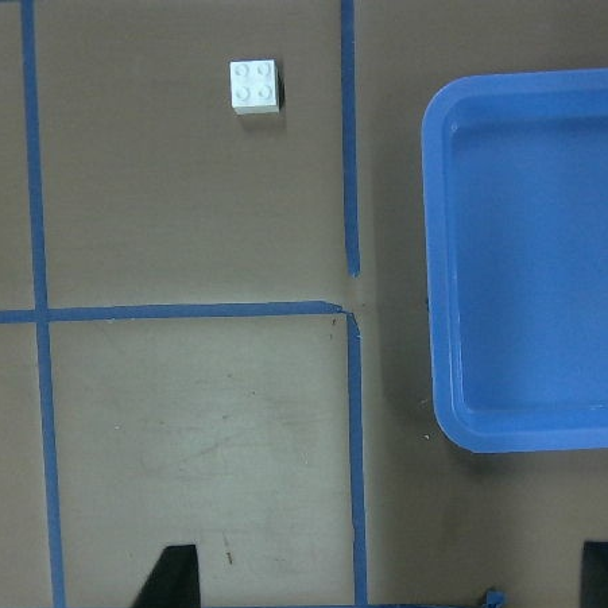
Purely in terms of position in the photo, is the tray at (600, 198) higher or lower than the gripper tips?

higher

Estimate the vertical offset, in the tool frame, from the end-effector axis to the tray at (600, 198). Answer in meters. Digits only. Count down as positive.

-0.117

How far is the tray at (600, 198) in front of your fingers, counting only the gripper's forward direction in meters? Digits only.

0.321

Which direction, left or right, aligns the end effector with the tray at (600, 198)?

right

